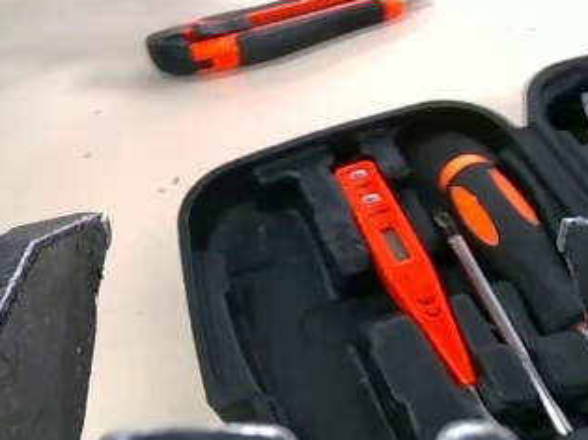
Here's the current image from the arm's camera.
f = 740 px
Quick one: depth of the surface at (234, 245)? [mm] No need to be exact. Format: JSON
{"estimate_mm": 287}
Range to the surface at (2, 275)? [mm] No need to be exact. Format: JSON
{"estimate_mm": 71}
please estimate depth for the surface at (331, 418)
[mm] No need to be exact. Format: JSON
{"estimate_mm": 239}
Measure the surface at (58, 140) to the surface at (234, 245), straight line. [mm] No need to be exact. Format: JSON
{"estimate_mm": 124}
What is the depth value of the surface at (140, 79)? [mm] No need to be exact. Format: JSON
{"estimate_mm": 385}
